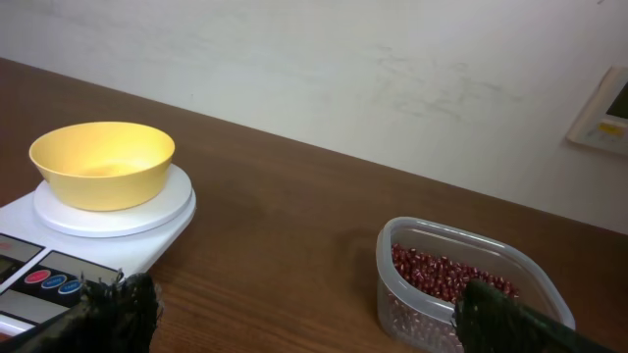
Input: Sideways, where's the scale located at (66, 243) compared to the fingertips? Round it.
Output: 0.21 meters left.
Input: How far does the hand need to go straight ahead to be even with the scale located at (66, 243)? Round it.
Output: 0.15 meters.
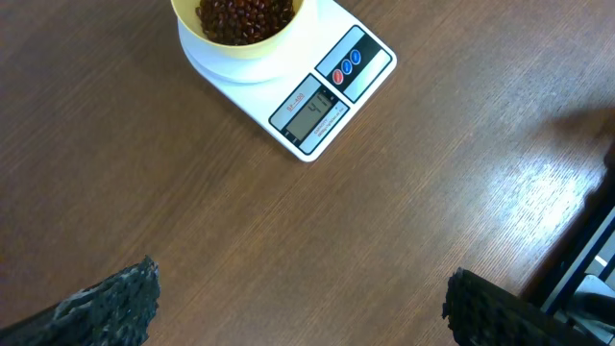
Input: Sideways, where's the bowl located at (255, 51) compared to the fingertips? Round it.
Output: 0.05 meters left.
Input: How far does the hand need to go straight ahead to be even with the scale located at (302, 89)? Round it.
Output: 0.25 meters.
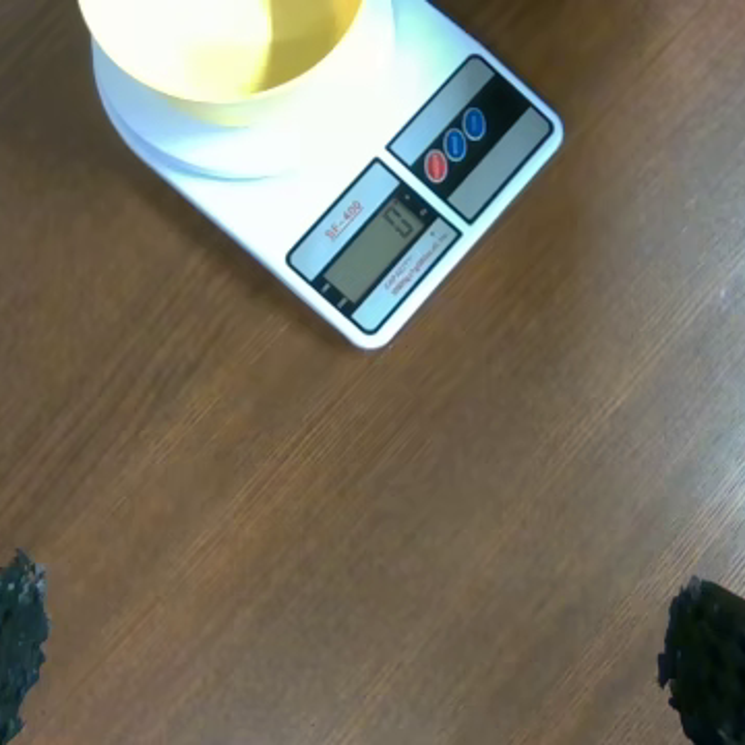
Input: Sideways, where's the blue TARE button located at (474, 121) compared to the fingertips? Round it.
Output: 0.05 meters right.
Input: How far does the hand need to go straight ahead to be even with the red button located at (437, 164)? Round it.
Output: 0.26 meters.
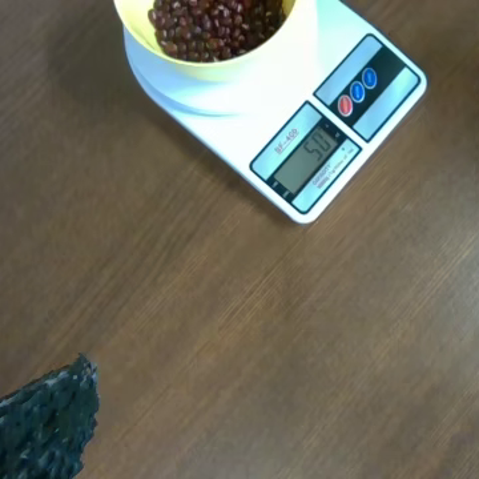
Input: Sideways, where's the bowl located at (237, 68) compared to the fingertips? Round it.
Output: 0.04 meters left.
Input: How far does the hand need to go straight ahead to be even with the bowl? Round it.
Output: 0.23 meters.
